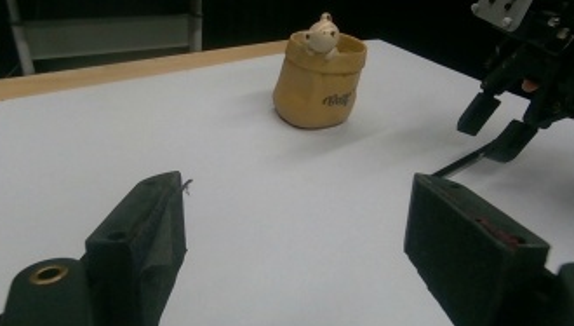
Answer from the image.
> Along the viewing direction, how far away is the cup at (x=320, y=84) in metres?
0.360
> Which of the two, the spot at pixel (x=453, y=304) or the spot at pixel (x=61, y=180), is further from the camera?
spot at pixel (x=61, y=180)
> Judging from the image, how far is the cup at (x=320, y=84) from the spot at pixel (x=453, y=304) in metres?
0.296
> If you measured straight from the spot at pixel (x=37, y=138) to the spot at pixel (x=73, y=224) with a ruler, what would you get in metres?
0.113
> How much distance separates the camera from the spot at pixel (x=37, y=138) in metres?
0.299
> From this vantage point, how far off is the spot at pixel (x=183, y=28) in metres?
1.724
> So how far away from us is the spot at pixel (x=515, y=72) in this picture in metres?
0.353
